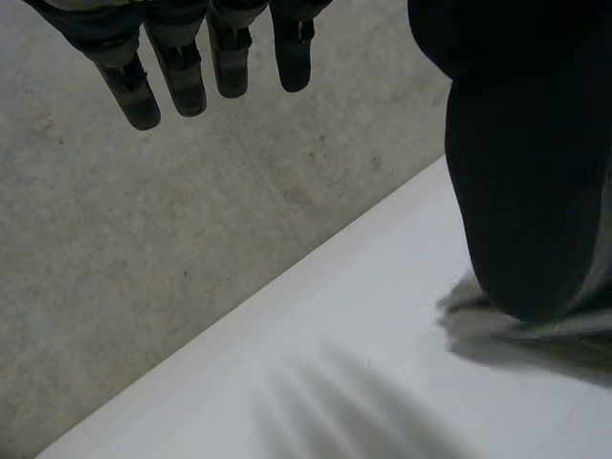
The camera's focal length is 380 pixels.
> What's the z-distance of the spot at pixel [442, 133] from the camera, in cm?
81.5 centimetres
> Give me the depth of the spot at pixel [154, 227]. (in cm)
62.1 centimetres
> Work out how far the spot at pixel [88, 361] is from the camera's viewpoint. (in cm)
59.0 centimetres
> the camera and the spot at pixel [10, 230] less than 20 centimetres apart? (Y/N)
N
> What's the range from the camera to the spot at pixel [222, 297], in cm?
66.0 centimetres
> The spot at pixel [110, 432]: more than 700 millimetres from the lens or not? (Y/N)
N
